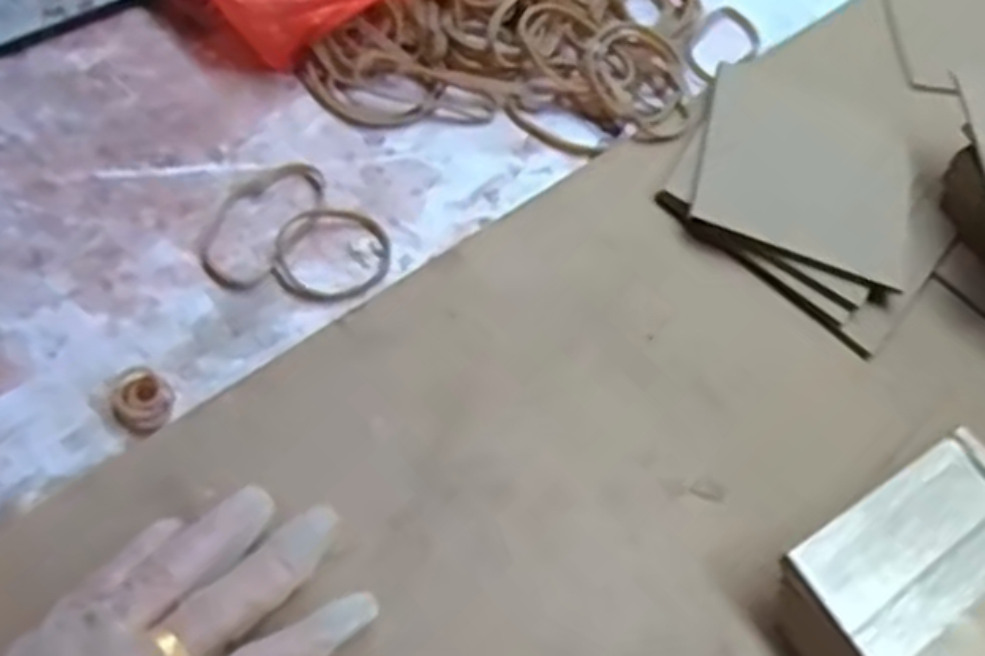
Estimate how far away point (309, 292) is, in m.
0.476
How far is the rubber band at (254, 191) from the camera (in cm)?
47.7
